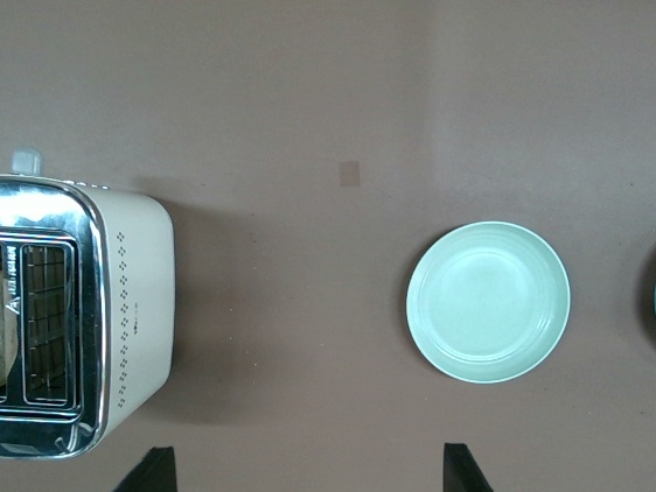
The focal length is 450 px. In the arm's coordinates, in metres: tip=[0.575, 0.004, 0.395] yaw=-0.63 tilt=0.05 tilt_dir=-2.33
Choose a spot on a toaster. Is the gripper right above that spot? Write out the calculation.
Toaster: pixel (69, 259)
Going straight down, the gripper lands at: (335, 290)
Error right in the image ≈ -0.216 m
Error up in the image ≈ 0.059 m
Image right, in the arm's axes = (cos(yaw), sin(yaw)) = (cos(-0.63), sin(-0.63)) = (0.808, -0.589)
Image up, in the arm's axes = (-sin(yaw), cos(yaw)) = (0.589, 0.808)
Move = error right × image right + error up × image up = -0.216 × (0.808, -0.589) + 0.059 × (0.589, 0.808) = (-0.140, 0.175) m
Goal = tip + move = (0.575, 0.004) + (-0.140, 0.175) = (0.435, 0.179) m
Length of the move = √((-0.140)² + 0.175²) = 0.224 m
Lined up (within 0.02 m)? 0.224 ≥ 0.02, so no
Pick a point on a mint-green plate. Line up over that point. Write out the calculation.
Mint-green plate: pixel (489, 292)
Going straight down, the gripper lands at: (335, 290)
Error right in the image ≈ 0.190 m
Error up in the image ≈ -0.005 m
Image right, in the arm's axes = (cos(yaw), sin(yaw)) = (cos(-0.63), sin(-0.63)) = (0.808, -0.589)
Image up, in the arm's axes = (-sin(yaw), cos(yaw)) = (0.589, 0.808)
Move = error right × image right + error up × image up = 0.190 × (0.808, -0.589) + (-0.005) × (0.589, 0.808) = (0.151, -0.116) m
Goal = tip + move = (0.575, 0.004) + (0.151, -0.116) = (0.726, -0.112) m
Length of the move = √(0.151² + (-0.116)²) = 0.190 m
Lined up before moving (within 0.02 m)? 0.190 ≥ 0.02, so no
